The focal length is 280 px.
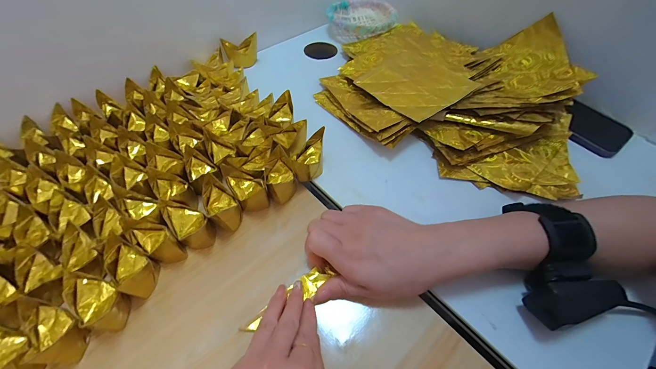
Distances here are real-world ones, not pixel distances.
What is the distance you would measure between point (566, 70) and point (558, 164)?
4.88 inches

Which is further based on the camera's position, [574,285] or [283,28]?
[283,28]

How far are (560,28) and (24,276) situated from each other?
25.82 inches

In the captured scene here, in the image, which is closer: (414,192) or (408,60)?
(414,192)

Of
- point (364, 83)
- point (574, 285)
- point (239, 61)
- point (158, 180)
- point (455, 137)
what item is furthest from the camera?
point (239, 61)

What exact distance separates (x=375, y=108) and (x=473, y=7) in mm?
313

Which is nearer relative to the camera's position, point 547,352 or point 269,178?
point 547,352

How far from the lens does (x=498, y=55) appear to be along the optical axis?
1.419ft

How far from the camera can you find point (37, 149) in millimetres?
324

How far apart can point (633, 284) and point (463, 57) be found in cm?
34.4

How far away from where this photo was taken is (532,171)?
0.33m

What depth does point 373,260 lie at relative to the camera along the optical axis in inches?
9.28

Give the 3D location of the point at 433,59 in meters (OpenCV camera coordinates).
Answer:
(0.164, -0.195, 0.435)

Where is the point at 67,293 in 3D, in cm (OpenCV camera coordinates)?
(-21.8, 9.2, 23.4)

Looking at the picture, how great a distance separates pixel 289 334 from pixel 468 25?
603mm

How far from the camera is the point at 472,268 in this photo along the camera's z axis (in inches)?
8.59

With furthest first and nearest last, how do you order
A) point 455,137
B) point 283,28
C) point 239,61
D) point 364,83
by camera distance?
point 283,28 > point 239,61 > point 364,83 > point 455,137

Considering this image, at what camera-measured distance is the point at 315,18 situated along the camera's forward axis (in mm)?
662

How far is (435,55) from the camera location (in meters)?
0.44

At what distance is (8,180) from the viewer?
0.31 metres

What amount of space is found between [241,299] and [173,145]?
19.7 cm

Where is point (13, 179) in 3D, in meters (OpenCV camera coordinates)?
(-0.352, -0.006, 0.313)

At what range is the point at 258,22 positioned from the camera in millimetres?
694
